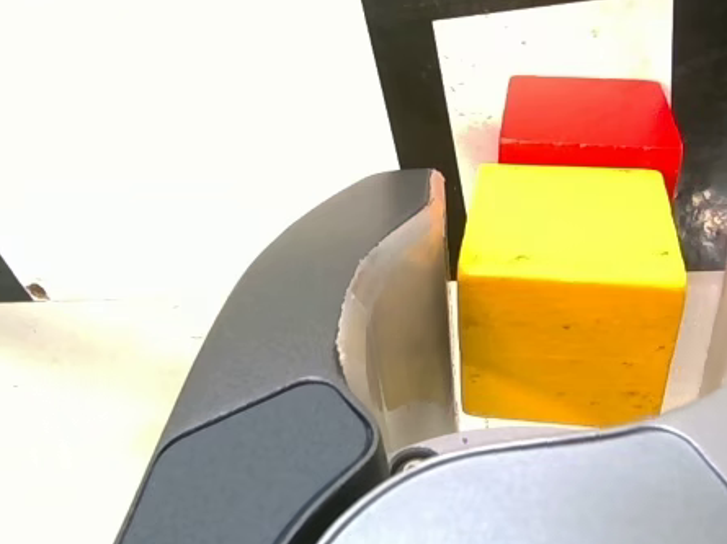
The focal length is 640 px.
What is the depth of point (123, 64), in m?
0.19
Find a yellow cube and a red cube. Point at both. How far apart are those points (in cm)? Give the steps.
Yellow cube: at (570, 275), depth ≈ 11.0 cm
Red cube: at (575, 121), depth ≈ 15.1 cm
Difference in the image plane ≈ 3.5 cm
Depth difference = 15.1 - 11.0 = 4.1 cm
Straight-line distance = √(difference in the image plane² + depth difference²) = √(3.5² + 4.1²) = 5.4 cm
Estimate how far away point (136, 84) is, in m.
0.20
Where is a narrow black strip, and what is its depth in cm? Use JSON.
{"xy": [8, 288], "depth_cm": 26.0}
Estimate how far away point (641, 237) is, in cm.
11.6
